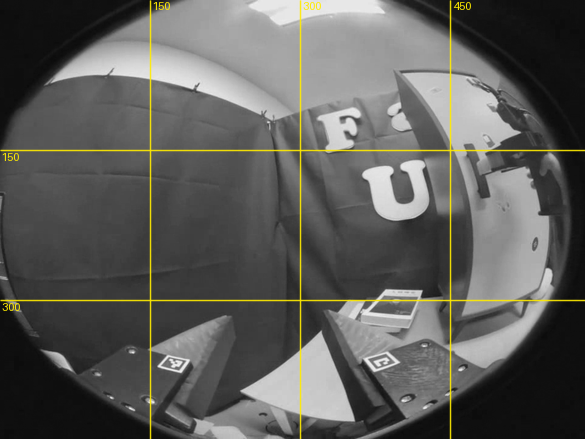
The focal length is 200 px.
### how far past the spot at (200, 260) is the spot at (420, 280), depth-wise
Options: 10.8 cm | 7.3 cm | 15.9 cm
10.8 cm

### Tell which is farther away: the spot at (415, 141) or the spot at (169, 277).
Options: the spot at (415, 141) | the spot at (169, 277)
the spot at (415, 141)

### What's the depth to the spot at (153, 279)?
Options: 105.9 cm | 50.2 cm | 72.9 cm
50.2 cm

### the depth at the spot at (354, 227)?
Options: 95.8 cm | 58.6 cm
95.8 cm

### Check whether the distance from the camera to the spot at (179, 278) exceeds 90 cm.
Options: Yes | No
No

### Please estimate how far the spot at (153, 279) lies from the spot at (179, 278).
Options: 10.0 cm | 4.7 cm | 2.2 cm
10.0 cm

